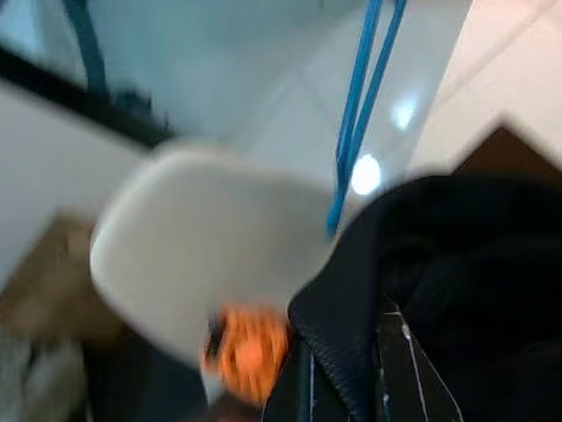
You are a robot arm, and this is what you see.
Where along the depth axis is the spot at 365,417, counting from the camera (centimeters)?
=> 6.9
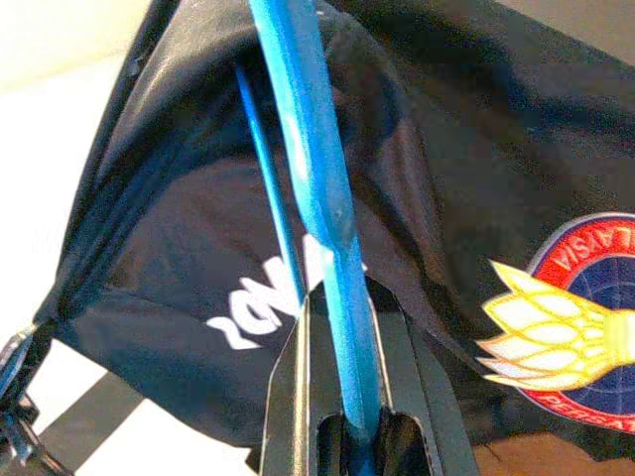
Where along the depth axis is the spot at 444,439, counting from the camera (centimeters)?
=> 6.4
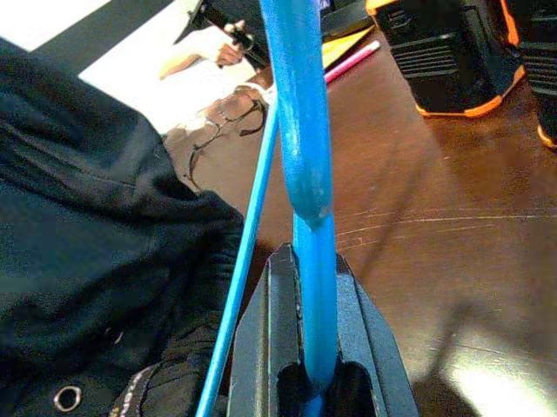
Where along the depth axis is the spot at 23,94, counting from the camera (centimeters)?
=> 18.9
